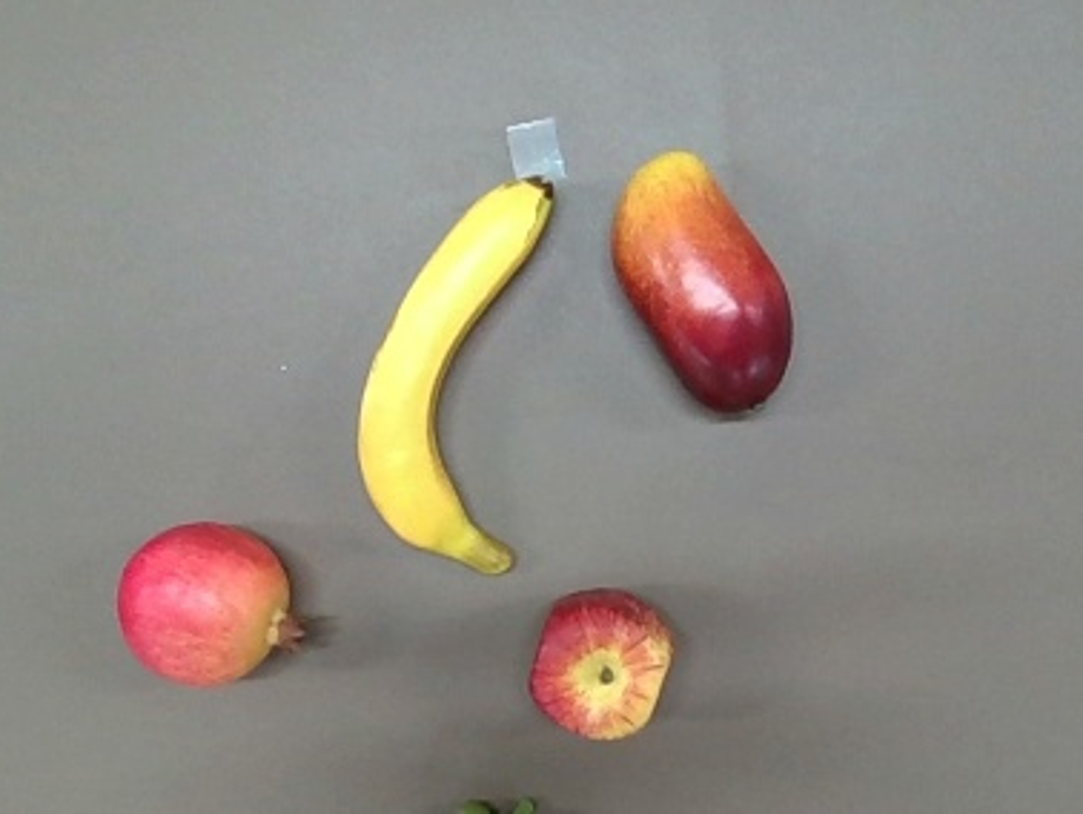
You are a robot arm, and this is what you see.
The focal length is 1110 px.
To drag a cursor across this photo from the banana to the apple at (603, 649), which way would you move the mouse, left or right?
right

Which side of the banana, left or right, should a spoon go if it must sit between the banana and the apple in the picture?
right

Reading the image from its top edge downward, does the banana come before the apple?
yes

